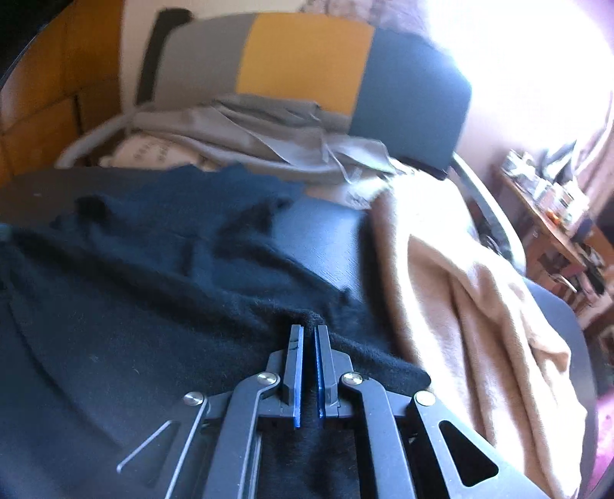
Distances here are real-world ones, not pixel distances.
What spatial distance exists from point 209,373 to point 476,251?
244 mm

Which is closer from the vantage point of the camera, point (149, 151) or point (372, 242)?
point (372, 242)

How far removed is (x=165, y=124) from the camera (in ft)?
1.652

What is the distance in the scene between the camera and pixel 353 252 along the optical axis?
22.2 centimetres

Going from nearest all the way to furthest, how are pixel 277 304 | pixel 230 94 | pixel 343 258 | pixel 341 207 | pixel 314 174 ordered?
pixel 277 304
pixel 343 258
pixel 341 207
pixel 314 174
pixel 230 94

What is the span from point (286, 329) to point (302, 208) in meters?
0.147

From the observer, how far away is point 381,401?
6.4cm

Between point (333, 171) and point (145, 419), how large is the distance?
48.8 centimetres

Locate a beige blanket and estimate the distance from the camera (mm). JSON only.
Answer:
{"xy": [480, 292], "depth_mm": 167}

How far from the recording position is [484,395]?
0.422 feet

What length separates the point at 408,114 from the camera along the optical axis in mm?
568

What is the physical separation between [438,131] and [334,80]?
366 mm

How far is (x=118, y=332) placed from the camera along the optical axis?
0.407 ft

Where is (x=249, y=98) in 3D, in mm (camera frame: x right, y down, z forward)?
(-166, -493, 542)

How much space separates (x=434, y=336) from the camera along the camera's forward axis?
0.526 feet

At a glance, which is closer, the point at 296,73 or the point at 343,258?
the point at 343,258

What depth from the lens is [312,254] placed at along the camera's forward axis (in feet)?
0.685

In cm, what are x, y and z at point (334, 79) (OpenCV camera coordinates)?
(8.3, -56.8, 53.9)
